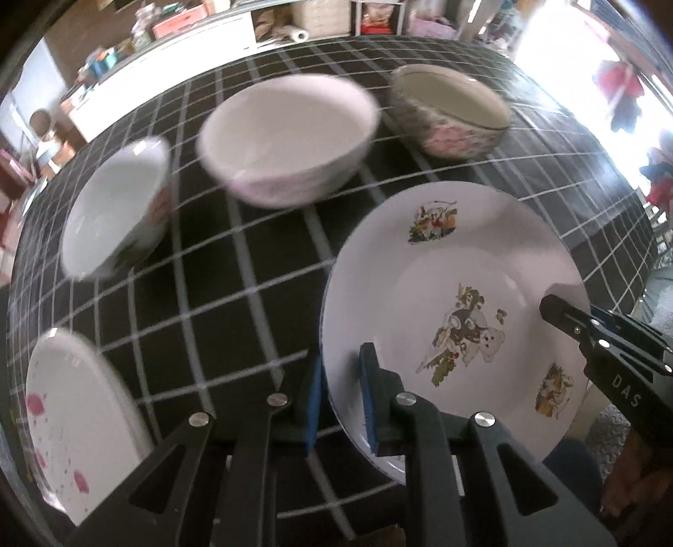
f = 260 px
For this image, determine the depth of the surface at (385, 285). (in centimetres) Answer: ~14.6 centimetres.
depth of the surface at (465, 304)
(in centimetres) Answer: ~15.0 centimetres.
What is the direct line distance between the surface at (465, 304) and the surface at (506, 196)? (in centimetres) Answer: ~7.8 centimetres.
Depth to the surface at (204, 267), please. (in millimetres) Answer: ~159 millimetres.
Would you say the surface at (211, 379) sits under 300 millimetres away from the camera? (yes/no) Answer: Yes.
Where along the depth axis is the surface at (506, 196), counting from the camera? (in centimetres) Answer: ~13.7 centimetres.
